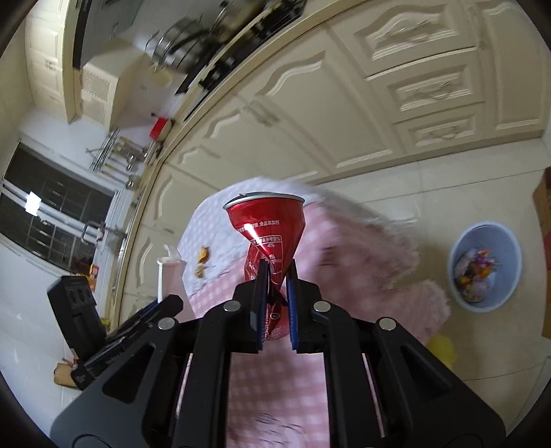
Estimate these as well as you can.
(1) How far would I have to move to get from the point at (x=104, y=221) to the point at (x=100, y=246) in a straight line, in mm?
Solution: 208
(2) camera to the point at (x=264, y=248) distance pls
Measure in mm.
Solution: 114
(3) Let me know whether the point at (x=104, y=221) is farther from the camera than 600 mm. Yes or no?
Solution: Yes
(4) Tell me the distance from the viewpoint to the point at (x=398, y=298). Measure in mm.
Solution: 206
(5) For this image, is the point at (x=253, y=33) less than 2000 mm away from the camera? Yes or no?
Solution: Yes
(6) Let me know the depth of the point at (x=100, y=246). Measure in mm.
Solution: 1239
